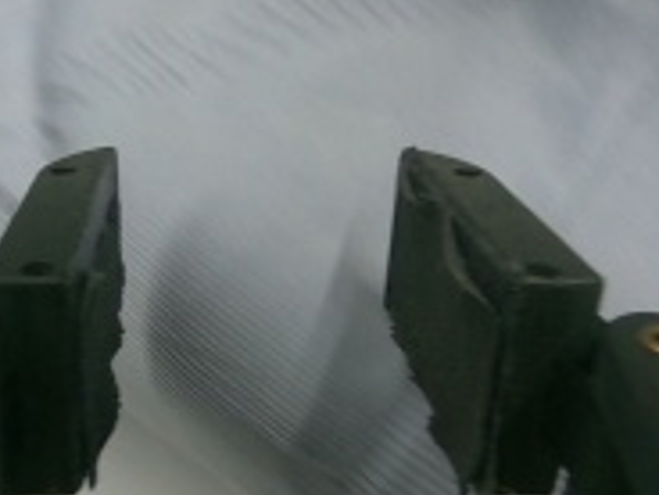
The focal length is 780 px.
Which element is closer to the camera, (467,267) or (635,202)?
(467,267)

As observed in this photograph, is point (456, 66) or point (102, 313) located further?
point (456, 66)

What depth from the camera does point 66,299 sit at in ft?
0.241

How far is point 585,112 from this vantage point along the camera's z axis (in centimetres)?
17.5

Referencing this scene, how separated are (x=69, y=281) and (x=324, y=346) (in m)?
0.053

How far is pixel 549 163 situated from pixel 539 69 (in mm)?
29

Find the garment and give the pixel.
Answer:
[288,66]

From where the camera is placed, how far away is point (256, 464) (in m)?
0.134

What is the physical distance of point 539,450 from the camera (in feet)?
0.274

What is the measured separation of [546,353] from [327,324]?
1.76 inches

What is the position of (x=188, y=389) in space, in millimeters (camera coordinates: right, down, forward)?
(-24, 23, 127)

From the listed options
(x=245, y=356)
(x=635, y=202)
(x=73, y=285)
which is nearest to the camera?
(x=73, y=285)

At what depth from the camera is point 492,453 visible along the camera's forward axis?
8.3 cm

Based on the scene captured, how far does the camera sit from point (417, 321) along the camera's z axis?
0.321ft

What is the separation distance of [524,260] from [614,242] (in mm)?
73

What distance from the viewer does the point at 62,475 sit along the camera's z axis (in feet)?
0.255

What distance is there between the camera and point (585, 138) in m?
0.172

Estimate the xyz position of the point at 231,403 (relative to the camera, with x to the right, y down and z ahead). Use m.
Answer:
(-0.016, 0.025, 0.124)
